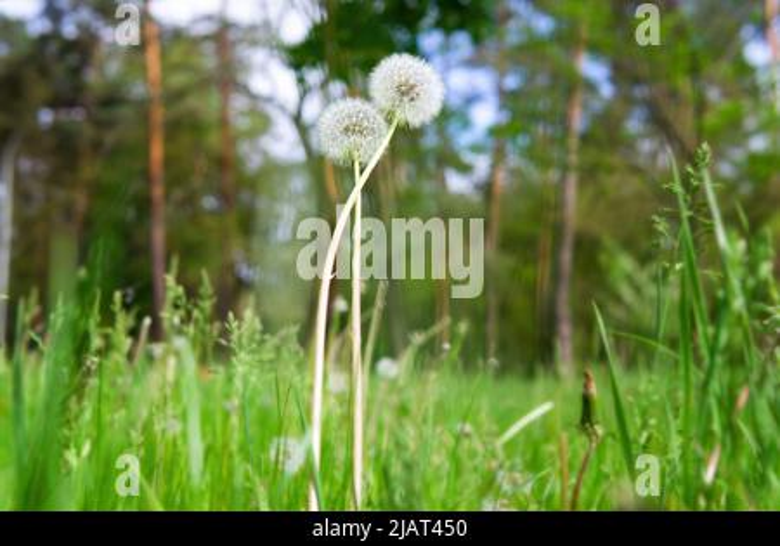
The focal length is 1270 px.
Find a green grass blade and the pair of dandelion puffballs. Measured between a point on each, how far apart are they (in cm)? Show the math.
Green grass blade: pixel (616, 397), depth ≈ 71.2 cm
Pair of dandelion puffballs: pixel (389, 101), depth ≈ 75.6 cm
Difference across the image ≈ 21.4 cm
Depth difference = 75.6 - 71.2 = 4.4 cm
Total distance = √(difference across the image² + depth difference²) = √(21.4² + 4.4²) = 21.8 cm
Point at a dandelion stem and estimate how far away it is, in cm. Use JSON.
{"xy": [323, 314], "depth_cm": 66.3}
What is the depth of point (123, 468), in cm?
82.4
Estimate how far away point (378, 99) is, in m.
0.76
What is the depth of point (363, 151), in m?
0.73
